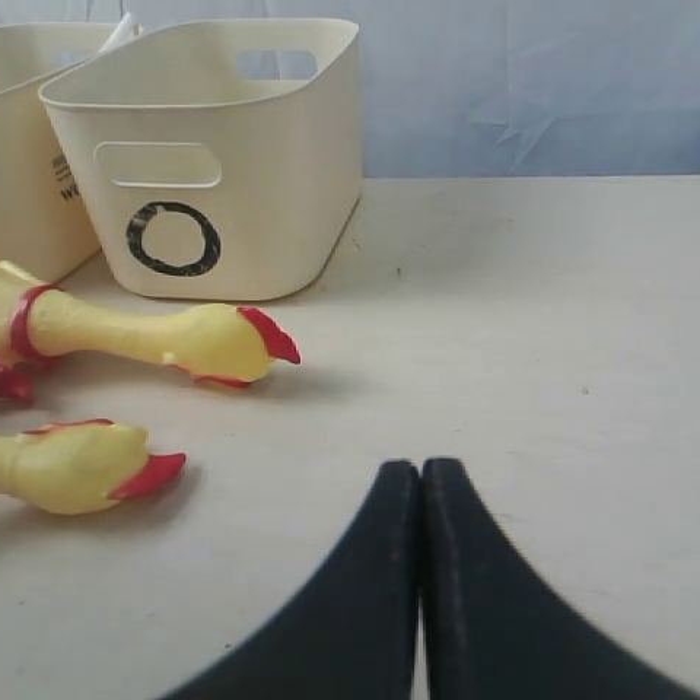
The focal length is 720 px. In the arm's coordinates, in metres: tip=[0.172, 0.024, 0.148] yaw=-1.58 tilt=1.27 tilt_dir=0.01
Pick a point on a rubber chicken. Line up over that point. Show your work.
Rubber chicken: at (91, 465)
Spot straight below the gripper: below the image
Error right in the image ≈ -0.159 m
Error up in the image ≈ 0.156 m
Image right, in the arm's axes = (cos(yaw), sin(yaw)) = (cos(-1.58), sin(-1.58)) = (-0.009, -1.000)
Image up, in the arm's axes = (-sin(yaw), cos(yaw)) = (1.000, -0.009)
Move = error right × image right + error up × image up = -0.159 × (-0.009, -1.000) + 0.156 × (1.000, -0.009) = (0.157, 0.158) m
Target = tip + move = (0.172, 0.024) + (0.157, 0.158) = (0.329, 0.182) m
Distance to move = √(0.157² + 0.158²) = 0.223 m
Lined up to begin with (within 0.02 m)? 0.223 ≥ 0.02, so no
